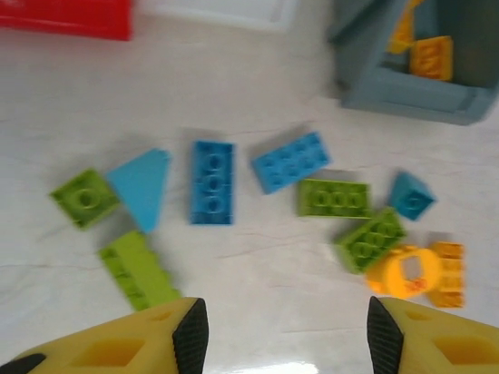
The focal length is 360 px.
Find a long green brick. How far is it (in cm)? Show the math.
Position in the image: (138, 270)
Edges: (120, 286), (159, 261)
Span in the image = sqrt((159 - 120)^2 + (286 - 261)^2) = 46 px
Real span ≈ 3.2 cm
Depth = focal length * real span / span in the image = 360 * 3.2 / 46 = 25.0 cm
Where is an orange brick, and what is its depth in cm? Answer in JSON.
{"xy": [446, 275], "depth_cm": 34.3}
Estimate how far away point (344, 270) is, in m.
0.324
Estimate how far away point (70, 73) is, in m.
0.260
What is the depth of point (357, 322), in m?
0.323
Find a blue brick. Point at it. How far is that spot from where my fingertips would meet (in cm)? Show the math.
Where the fingertips would meet: at (288, 316), depth ≈ 9.3 cm
Blue brick: at (212, 182), depth ≈ 27.0 cm
Forward = object depth - fingertip depth = 27.0 - 9.3 = 17.7 cm
Right of the fingertips ≈ -5.5 cm
Down from the fingertips ≈ -3.5 cm
Straight-line distance = sqrt(forward^2 + right^2 + down^2) = sqrt(17.7^2 + (-5.5)^2 + (-3.5)^2) = 18.9 cm
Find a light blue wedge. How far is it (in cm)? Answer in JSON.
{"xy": [140, 185], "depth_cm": 23.9}
